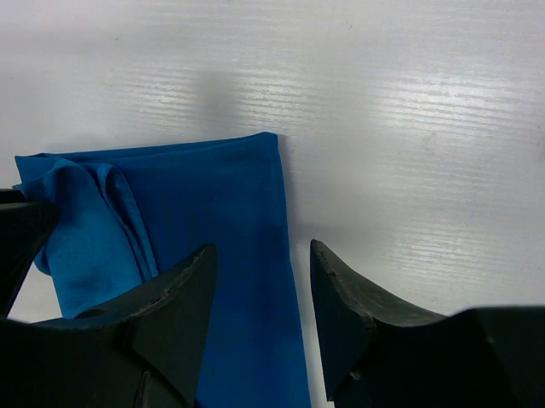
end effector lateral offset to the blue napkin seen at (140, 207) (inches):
3.0 to the left
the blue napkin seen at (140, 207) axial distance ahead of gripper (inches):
2.0
